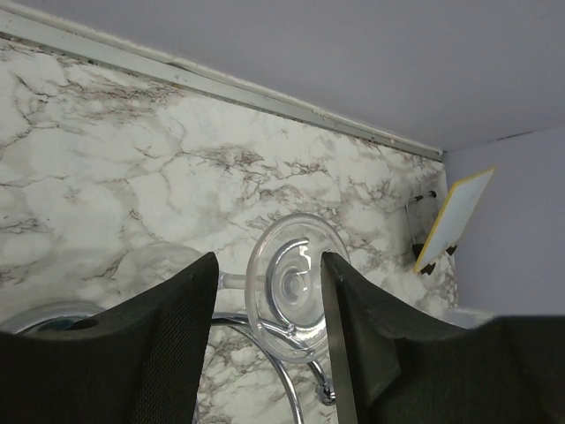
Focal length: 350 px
Between the spot at pixel column 241, row 181 and the spot at pixel column 47, row 39, the greater distance from the camera belongs to the spot at pixel column 241, row 181.
Between the spot at pixel column 334, row 193 and the spot at pixel column 308, row 60, the one closer to the camera is the spot at pixel column 308, row 60.
A string stretched from the spot at pixel column 303, row 87 to the spot at pixel column 334, row 193 would measure 7 inches.
